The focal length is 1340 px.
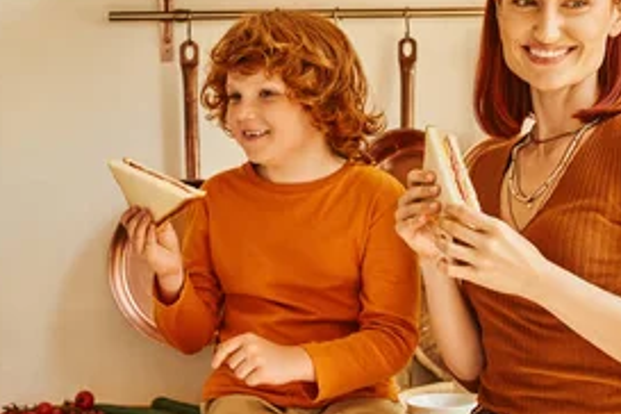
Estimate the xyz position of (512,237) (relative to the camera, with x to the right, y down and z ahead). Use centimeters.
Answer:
(24, 4, 157)

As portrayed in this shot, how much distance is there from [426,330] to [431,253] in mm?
875

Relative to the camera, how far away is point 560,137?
1769 mm

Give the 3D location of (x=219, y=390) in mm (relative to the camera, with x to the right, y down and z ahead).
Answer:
(-142, 285, 2089)

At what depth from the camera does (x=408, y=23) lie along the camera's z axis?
2614mm

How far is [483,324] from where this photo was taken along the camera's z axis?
1.81 m

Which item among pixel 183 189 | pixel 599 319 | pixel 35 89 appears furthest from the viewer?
pixel 35 89

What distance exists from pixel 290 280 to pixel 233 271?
3.9 inches

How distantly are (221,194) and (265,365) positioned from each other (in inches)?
13.6

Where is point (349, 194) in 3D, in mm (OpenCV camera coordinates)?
(60, -20, 2071)

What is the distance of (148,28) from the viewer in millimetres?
2563

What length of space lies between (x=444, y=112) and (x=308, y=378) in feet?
2.82

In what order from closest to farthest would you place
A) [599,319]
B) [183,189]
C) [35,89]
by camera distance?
[599,319] → [183,189] → [35,89]

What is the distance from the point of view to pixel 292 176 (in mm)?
2105

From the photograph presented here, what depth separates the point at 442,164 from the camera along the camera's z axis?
1688 millimetres

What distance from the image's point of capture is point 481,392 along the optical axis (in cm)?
184

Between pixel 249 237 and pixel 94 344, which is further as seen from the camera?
pixel 94 344

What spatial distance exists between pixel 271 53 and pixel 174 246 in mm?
329

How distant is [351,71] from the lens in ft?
6.83

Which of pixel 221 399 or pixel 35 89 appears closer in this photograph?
pixel 221 399

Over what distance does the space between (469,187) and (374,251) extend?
0.37 meters

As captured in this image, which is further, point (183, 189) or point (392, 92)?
point (392, 92)

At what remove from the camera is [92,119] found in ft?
8.44
